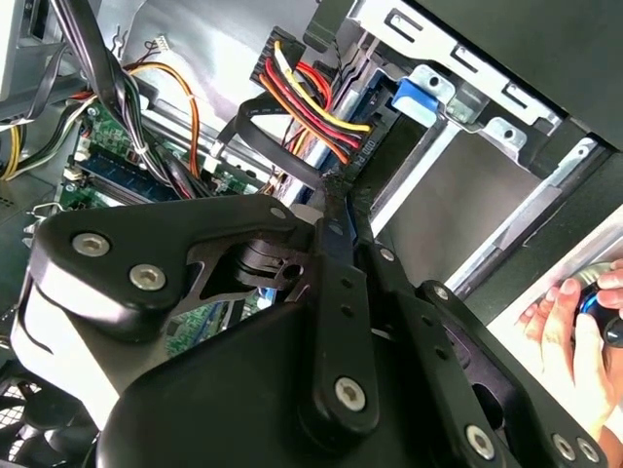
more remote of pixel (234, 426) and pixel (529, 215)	pixel (529, 215)
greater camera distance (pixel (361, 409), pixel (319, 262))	pixel (319, 262)
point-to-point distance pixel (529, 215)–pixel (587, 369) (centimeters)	27.6
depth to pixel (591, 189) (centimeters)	13.9
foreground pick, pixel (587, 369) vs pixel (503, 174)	pixel (503, 174)
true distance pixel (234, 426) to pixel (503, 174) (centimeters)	18.8
